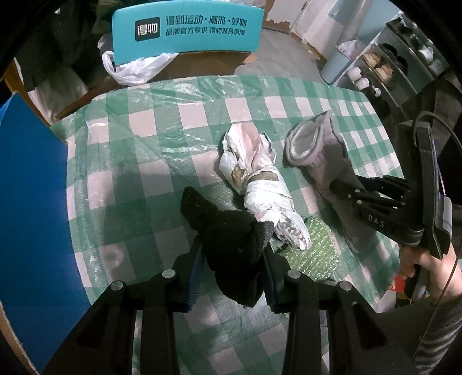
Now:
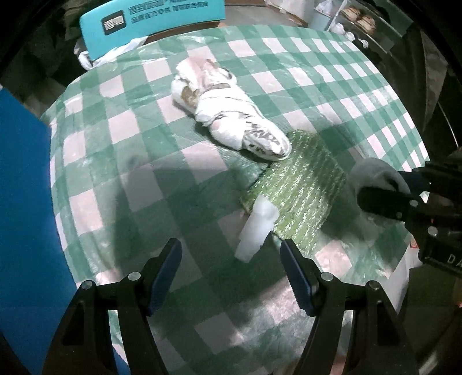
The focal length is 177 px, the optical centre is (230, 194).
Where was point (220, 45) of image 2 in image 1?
[257, 100]
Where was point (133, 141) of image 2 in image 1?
[167, 200]
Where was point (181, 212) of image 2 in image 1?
[209, 275]
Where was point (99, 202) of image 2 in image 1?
[131, 257]
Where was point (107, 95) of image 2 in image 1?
[138, 133]
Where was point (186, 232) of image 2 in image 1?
[211, 290]
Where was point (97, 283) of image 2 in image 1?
hidden
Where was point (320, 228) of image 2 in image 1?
hidden
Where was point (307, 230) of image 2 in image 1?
hidden
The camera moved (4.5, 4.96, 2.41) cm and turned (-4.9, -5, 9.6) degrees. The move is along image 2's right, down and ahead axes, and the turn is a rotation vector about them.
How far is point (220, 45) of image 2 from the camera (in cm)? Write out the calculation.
In image 1: (257, 100)
Lens distortion: too large to triangulate
Estimated depth ≈ 17.8 cm
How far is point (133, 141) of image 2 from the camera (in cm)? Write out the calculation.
In image 1: (167, 200)
Lens distortion: too large to triangulate
Estimated depth ≈ 14.2 cm
